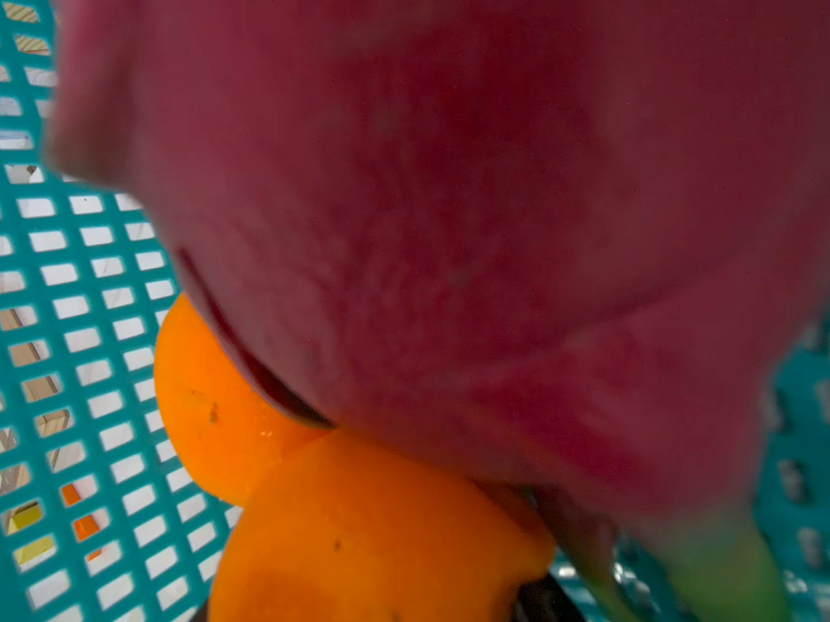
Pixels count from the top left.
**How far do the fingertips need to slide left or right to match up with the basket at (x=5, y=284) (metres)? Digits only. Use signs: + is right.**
-0.114

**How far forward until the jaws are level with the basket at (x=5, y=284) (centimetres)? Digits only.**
5.4

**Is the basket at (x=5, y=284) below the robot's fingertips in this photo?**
no

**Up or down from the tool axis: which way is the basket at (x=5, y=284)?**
up

